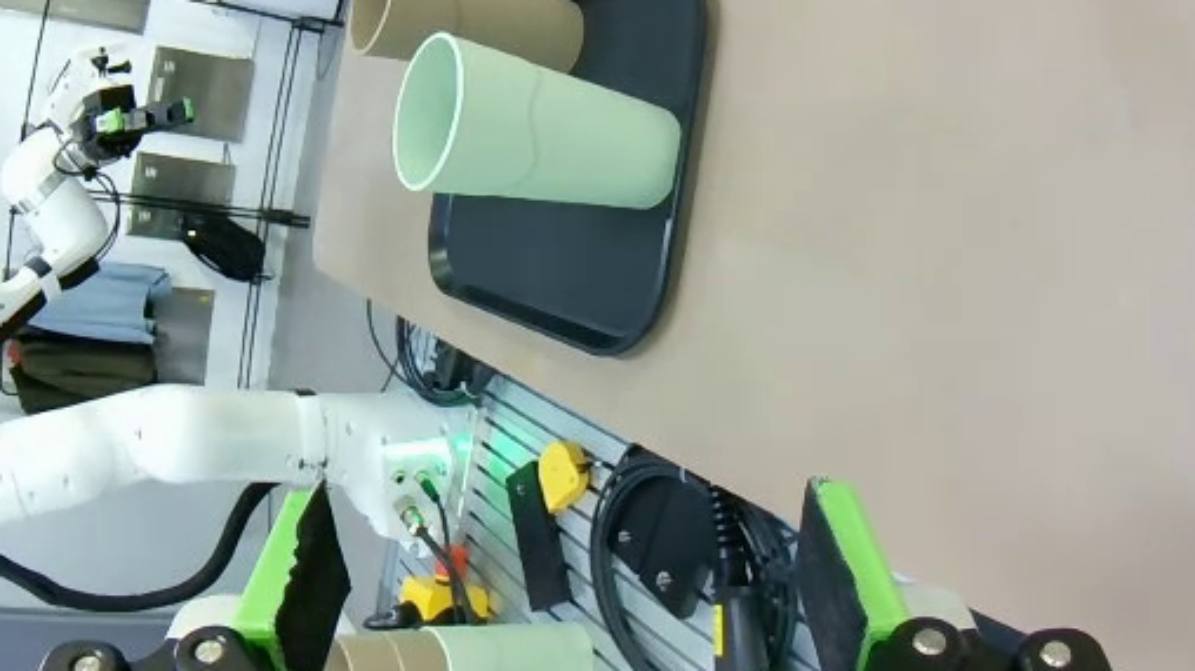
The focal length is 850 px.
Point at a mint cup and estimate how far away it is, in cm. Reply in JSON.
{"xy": [492, 123], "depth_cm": 43.0}
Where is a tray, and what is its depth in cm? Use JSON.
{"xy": [577, 271], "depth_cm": 60.0}
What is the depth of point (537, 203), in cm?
65.6
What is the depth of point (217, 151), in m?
3.988
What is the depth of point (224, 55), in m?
3.917
